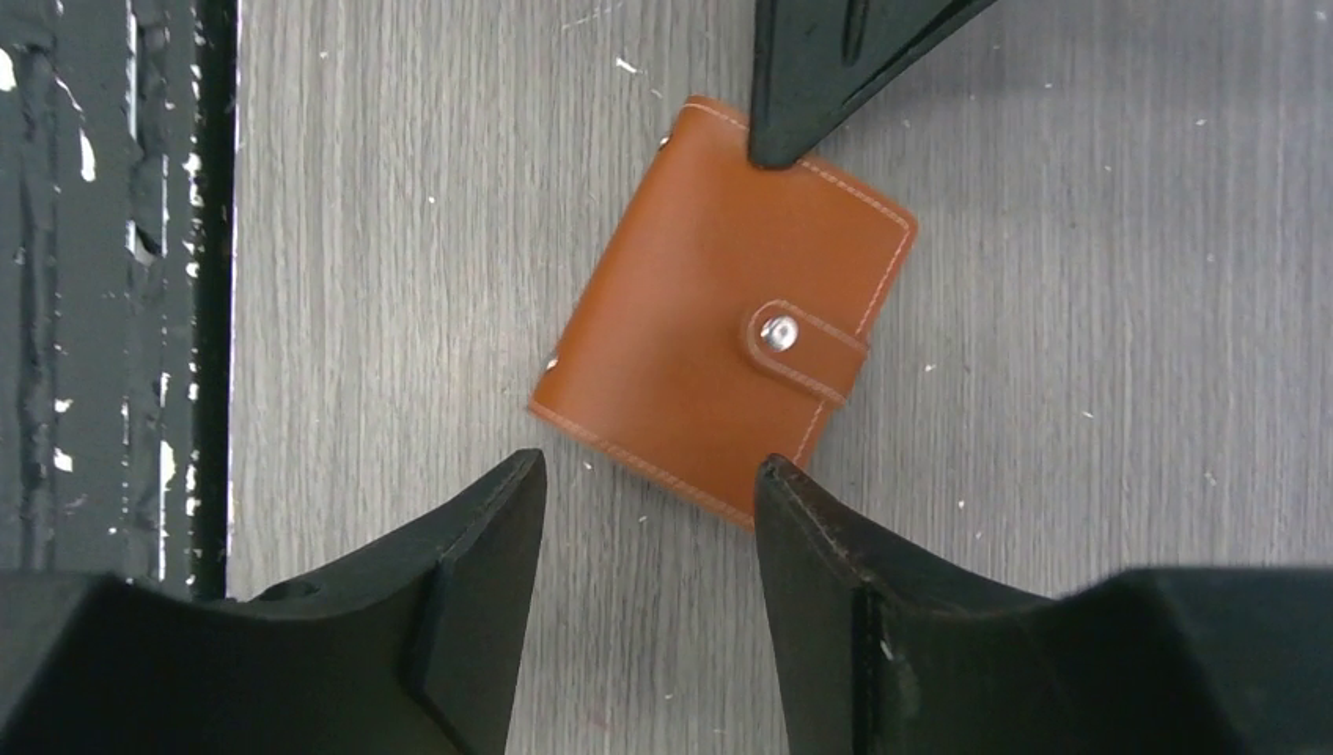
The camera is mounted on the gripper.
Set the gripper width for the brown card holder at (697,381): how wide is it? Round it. Around 8 cm, I'd say.
